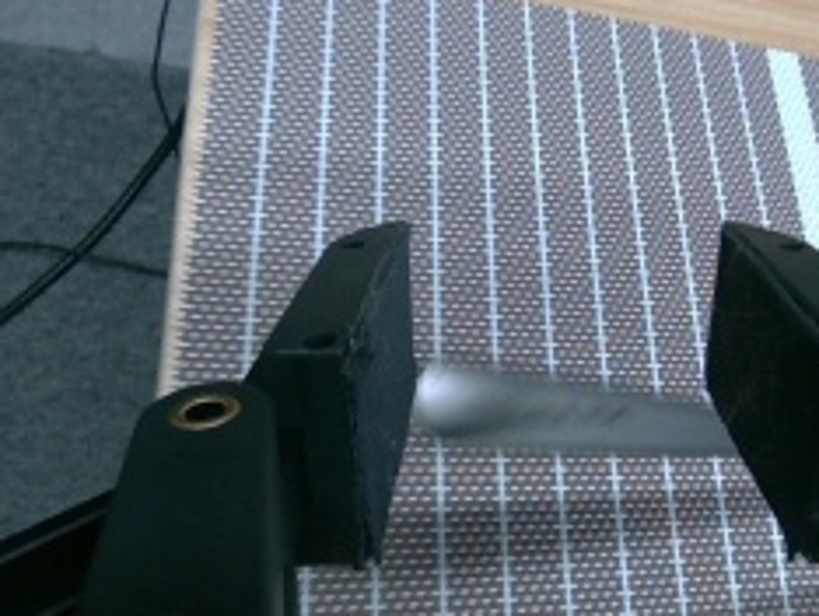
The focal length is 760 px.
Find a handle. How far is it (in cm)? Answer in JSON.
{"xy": [565, 414], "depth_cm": 16.7}
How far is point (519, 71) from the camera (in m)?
0.20
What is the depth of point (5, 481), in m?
0.74
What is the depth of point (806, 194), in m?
0.21
